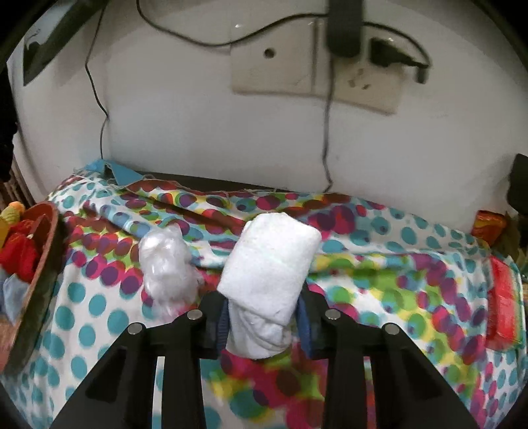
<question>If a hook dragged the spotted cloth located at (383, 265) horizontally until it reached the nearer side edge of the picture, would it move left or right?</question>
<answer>right</answer>
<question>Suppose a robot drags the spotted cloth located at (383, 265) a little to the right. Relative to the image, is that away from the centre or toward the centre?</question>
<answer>away from the centre</answer>
